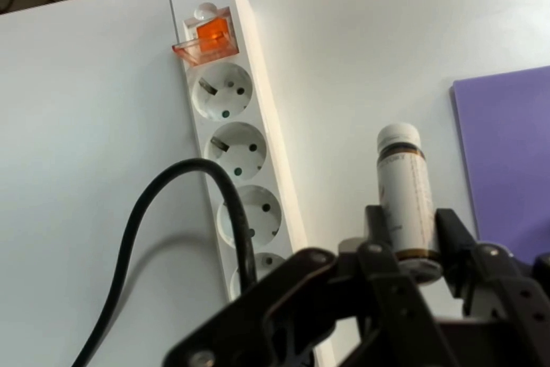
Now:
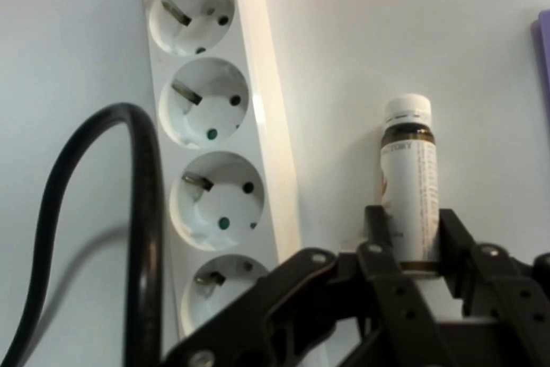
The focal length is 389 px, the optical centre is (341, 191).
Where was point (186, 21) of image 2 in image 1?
[214, 92]
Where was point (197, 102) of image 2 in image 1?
[225, 149]
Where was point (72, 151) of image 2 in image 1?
[152, 189]
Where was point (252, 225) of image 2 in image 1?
[273, 232]
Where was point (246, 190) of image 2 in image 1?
[264, 209]
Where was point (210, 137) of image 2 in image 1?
[236, 173]
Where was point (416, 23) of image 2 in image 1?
[373, 88]
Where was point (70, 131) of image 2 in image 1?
[122, 170]
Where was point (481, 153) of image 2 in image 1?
hidden
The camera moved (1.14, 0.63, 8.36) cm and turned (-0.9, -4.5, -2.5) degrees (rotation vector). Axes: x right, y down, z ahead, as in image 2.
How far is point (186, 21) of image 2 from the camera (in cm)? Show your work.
In image 1: (214, 92)
Lens distortion: small
Corrected for the turn = (214, 92) rotated by (0.9, 4.5, 2.5) degrees = (251, 83)
Disparity in x = 251 - 186 = 65 px
Pixels from centre = 251 - 341 = -90 px
Depth = (focal length × move right - pixels from centre × move ahead) / disparity = (389 × 1.14 - (-90) × 8.36) / 65 = (443.46 - (-752.4)) / 65 = 1195.86 / 65 = 18.4 cm
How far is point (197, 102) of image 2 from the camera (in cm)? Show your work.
In image 1: (225, 149)
Lens distortion: small
Corrected for the turn = (225, 149) rotated by (0.9, 4.5, 2.5) degrees = (259, 139)
Disparity in x = 259 - 197 = 62 px
Pixels from centre = 259 - 341 = -82 px
Depth = (focal length × move right - pixels from centre × move ahead) / disparity = (389 × 1.14 - (-82) × 8.36) / 62 = (443.46 - (-685.52)) / 62 = 1128.98 / 62 = 18.2 cm
